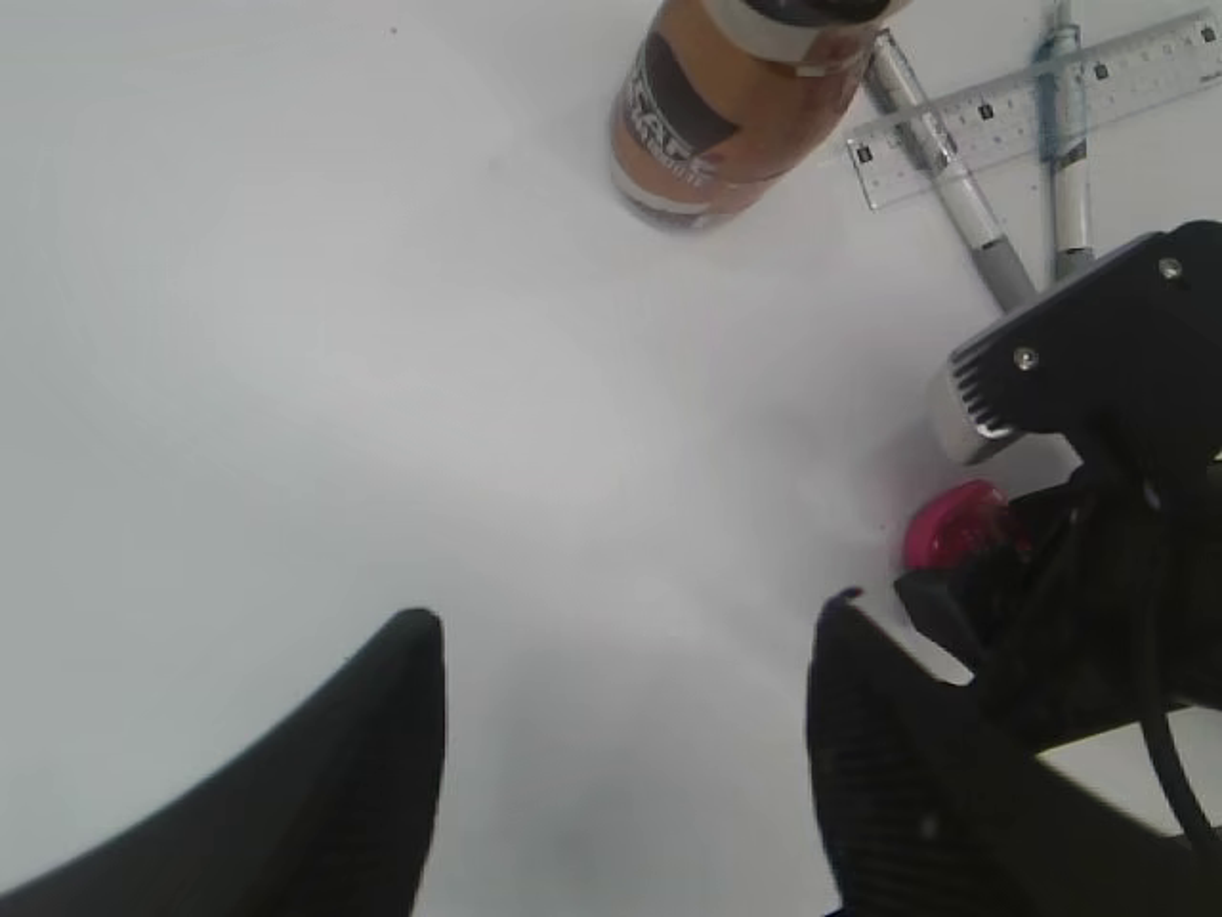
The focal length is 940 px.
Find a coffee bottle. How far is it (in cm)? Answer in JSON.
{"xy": [739, 85], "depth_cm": 22.8}
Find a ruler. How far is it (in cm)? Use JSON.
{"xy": [1165, 62], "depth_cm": 35.8}
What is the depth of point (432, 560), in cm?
30.6
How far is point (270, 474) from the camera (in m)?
0.298
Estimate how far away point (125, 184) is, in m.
0.293
